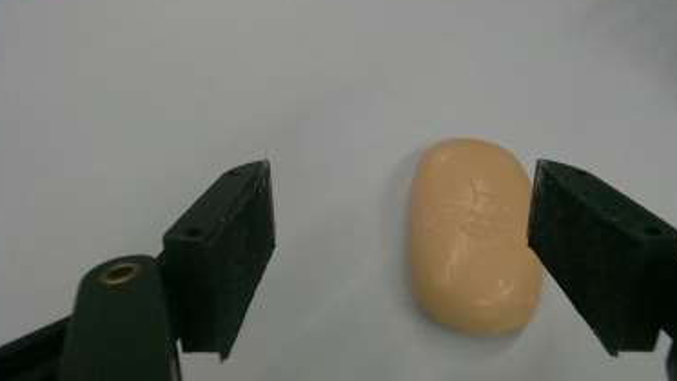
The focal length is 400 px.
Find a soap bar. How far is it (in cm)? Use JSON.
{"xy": [472, 234], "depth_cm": 16.4}
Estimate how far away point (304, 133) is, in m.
0.22
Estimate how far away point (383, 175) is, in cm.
20.7
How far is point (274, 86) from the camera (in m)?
0.24
